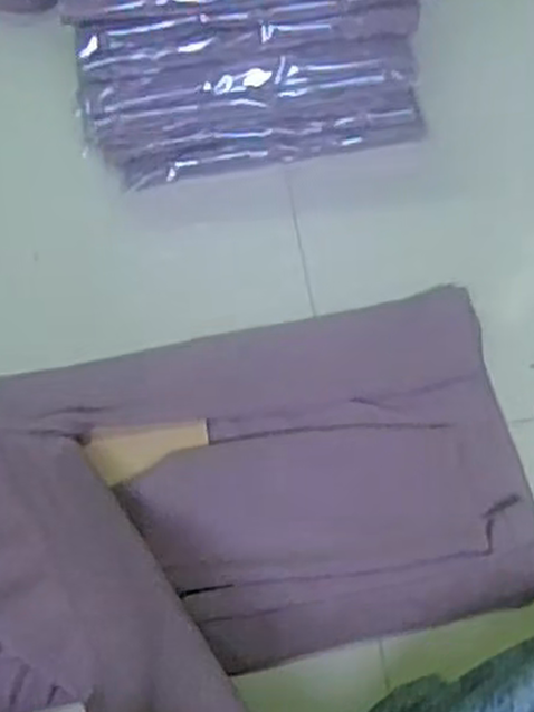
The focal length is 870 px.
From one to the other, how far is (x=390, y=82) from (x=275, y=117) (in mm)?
98

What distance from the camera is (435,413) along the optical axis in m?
0.67

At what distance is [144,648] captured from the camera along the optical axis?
51.0 cm

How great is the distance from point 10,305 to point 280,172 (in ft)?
0.89

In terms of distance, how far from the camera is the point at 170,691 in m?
0.48

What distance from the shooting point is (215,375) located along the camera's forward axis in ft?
2.32

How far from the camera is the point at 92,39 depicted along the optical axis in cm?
69.6

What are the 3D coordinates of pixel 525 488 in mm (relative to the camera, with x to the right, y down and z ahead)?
(189, 98, 630)

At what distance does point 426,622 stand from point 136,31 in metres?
0.48

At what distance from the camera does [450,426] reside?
65.8 cm

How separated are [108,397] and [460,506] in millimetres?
283

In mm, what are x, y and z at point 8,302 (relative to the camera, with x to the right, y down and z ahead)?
(-229, -43, 788)

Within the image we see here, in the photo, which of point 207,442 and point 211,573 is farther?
point 207,442

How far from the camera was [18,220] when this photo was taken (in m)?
0.81

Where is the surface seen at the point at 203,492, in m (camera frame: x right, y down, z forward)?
(-0.047, 0.102, 0.633)

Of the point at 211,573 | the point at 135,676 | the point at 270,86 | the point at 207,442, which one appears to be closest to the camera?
the point at 135,676

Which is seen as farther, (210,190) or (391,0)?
(210,190)

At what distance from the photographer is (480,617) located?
585mm

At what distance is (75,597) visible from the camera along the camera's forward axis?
0.58 metres

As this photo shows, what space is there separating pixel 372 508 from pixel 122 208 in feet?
1.17

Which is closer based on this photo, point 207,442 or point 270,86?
point 207,442

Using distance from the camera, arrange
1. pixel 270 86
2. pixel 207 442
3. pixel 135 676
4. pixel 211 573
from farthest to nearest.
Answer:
pixel 270 86, pixel 207 442, pixel 211 573, pixel 135 676

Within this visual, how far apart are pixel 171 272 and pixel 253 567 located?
32.5 centimetres
